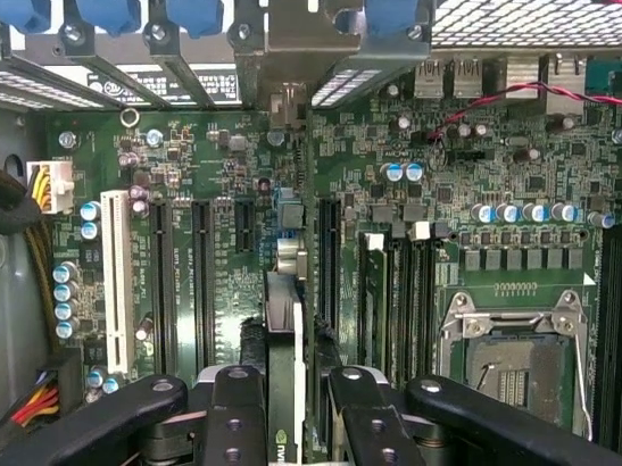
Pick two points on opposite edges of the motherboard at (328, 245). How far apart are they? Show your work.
Actual size ≈ 27.4 cm
Edges: (54, 226), (601, 264)
Size in the image = √((601 − 54)² + (264 − 226)²) = 548 px
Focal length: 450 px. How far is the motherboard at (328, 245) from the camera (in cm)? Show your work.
Distance = focal length × actual size ÷ size in the image = 450 × 27.4 ÷ 548 = 22.5 cm
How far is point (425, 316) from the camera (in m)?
0.223
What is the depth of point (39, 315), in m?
0.216
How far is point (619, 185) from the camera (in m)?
0.221
